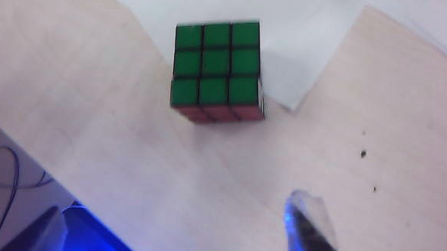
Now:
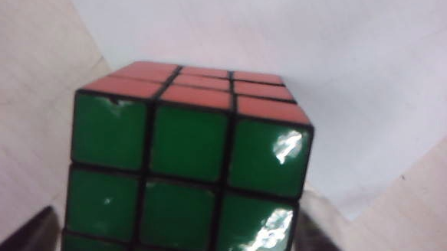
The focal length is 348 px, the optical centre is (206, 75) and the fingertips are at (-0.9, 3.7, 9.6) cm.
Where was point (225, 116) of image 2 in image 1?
[226, 24]
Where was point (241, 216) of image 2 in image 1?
[239, 56]
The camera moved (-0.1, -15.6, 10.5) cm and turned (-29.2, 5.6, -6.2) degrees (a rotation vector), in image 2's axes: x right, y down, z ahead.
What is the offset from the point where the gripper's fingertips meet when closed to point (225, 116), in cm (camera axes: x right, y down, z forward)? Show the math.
Same point in image 1: (226, 24)
Lens distortion: small
Corrected for the turn = (226, 24) rotated by (29.2, -5.6, 6.2) degrees = (210, -190)
Disparity in y = -190 − 116 = -306 px
Pixels from centre = -190 − 75 = -265 px
Depth = (focal length × move down − pixels from centre × move ahead) / disparity = (348 × (-15.6) − (-265) × 10.5) / (-306) = (-5428.8 − (-2782.5)) / (-306) = -2646.3 / (-306) = 8.6 cm
Right of the camera = (x − centre x) × depth / focal length = (225 − 206) × 8.6 / 348 = 0.5 cm
Down from the camera = (y − centre y) × depth / focal length = (116 − 75) × 8.6 / 348 = 1.0 cm
Offset = (right, down, depth) − fingertips = (0.5, 1.0, 8.6) − (-0.9, 3.7, 9.6) = (1.4, -2.7, -1.0) cm
Is that point where the fingertips would close? no
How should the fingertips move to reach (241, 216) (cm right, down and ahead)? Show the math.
Same point in image 1: (239, 56)
Lens distortion: small
Corrected for the turn = (239, 56) rotated by (29.2, -5.6, 6.2) degrees = (220, -142)
Disparity in y = -142 − 216 = -358 px
Pixels from centre = -142 − 75 = -217 px
Depth = (focal length × move down − pixels from centre × move ahead) / disparity = (348 × (-15.6) − (-217) × 10.5) / (-358) = (-5428.8 − (-2278.5)) / (-358) = -3150.3 / (-358) = 8.8 cm
Right of the camera = (x − centre x) × depth / focal length = (241 − 206) × 8.8 / 348 = 0.9 cm
Down from the camera = (y − centre y) × depth / focal length = (216 − 75) × 8.8 / 348 = 3.6 cm
Offset = (right, down, depth) − fingertips = (0.9, 3.6, 8.8) − (-0.9, 3.7, 9.6) = (1.8, -0.1, -0.8) cm
Is that point where the fingertips would close? yes
